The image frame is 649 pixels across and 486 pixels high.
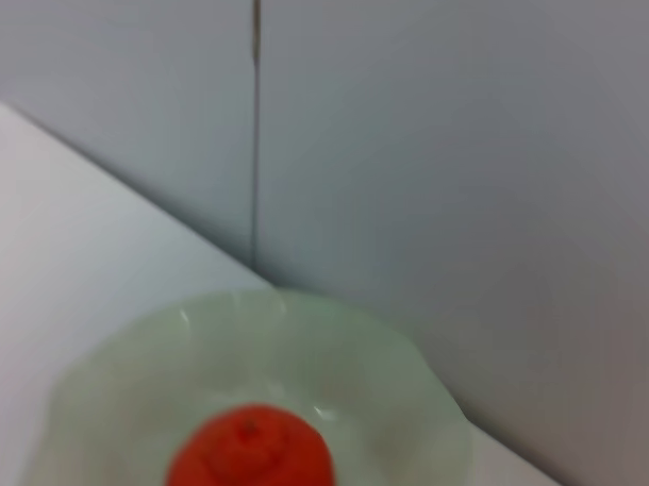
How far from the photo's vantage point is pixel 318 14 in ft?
1.21

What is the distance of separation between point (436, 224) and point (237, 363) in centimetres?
14.7

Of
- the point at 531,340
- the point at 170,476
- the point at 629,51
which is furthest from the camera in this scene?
the point at 531,340

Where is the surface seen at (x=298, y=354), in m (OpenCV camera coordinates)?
(-0.016, 0.070, 0.401)

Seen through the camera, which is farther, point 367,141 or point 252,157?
point 252,157

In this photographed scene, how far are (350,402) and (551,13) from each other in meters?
0.24

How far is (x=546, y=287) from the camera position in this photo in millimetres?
338

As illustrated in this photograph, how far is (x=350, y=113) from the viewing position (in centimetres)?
38.4

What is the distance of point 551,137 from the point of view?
309 mm

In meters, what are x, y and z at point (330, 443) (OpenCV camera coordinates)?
(0.003, 0.116, 0.373)

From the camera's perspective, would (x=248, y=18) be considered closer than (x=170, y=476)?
No

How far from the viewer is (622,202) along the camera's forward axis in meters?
0.29

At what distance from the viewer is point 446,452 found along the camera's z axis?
13.62 inches

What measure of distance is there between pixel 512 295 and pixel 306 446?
13.8 cm

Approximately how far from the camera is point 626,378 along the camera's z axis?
0.33 m

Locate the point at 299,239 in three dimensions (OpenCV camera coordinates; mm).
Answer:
(-18, -2, 466)

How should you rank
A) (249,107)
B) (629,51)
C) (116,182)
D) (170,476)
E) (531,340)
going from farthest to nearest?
(116,182), (249,107), (531,340), (170,476), (629,51)

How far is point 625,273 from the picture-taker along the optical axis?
30.7 centimetres

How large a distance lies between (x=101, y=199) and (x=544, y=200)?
0.38 metres

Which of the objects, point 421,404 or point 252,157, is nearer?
point 421,404

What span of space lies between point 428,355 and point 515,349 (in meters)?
0.07

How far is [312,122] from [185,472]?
21.9 centimetres

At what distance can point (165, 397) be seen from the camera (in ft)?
1.21
